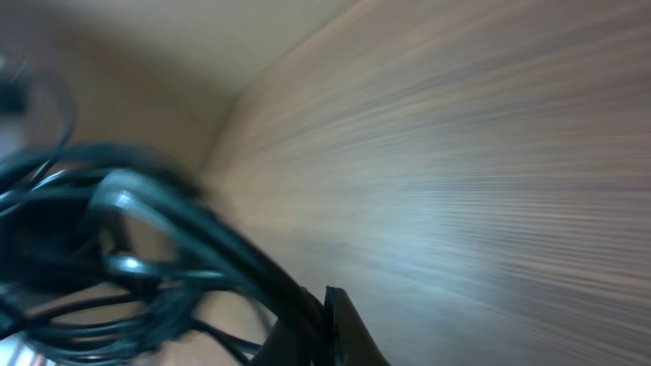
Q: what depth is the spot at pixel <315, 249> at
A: 34.4 cm.
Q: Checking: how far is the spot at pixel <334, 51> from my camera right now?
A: 52.2 cm.
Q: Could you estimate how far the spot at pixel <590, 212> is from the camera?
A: 16.6 cm.
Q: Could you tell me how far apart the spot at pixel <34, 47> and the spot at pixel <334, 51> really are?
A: 75.4 cm.
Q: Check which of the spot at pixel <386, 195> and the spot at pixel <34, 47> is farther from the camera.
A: The spot at pixel <34, 47>.
